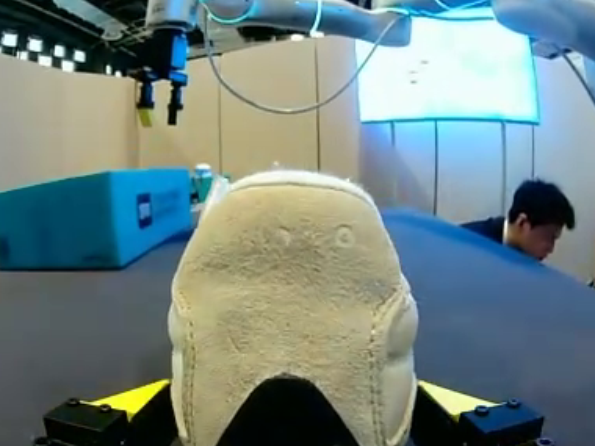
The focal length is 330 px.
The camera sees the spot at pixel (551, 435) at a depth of 11 centimeters.
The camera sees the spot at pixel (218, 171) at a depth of 254 centimeters.
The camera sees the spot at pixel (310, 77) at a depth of 223 centimeters.
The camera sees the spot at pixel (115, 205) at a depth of 41 centimeters.
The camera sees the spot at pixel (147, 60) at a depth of 51 centimeters.
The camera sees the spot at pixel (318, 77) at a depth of 221 centimeters.
